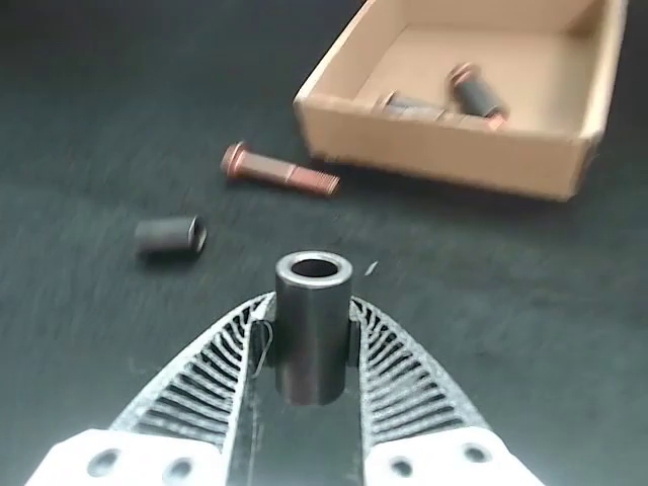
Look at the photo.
<question>The sleeve near (312, 335) is less than 2 in from camera, true?</question>
<answer>No</answer>
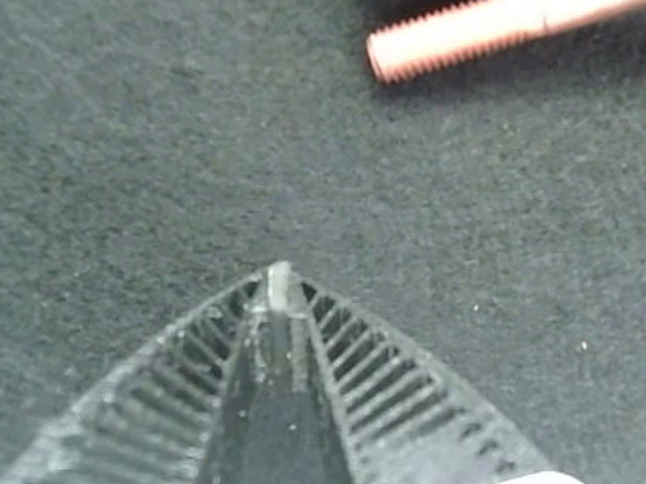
<question>Point (164, 319) is less than 4 in from camera, true?</question>
<answer>No</answer>
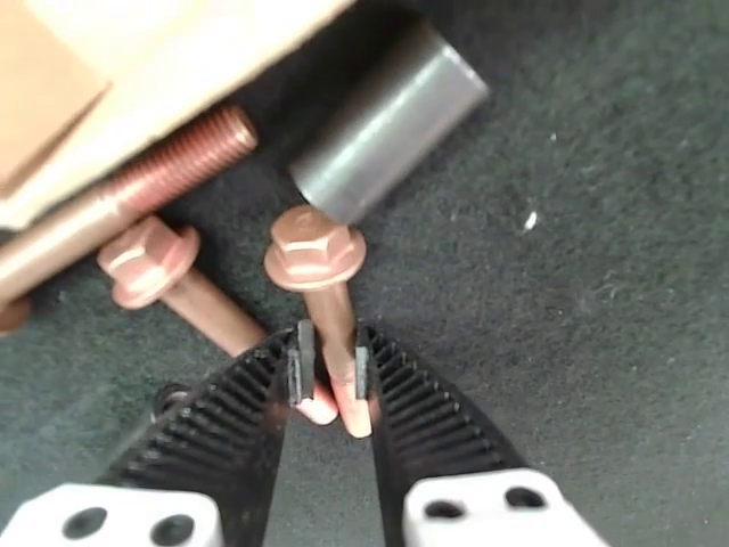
<question>Point (723, 481) is less than 13 in from camera, true?</question>
<answer>Yes</answer>
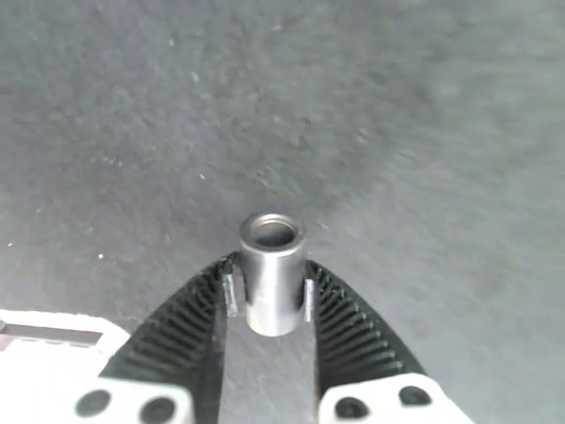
<question>Point (290, 286) is less than 10 in from camera, true?</question>
<answer>Yes</answer>
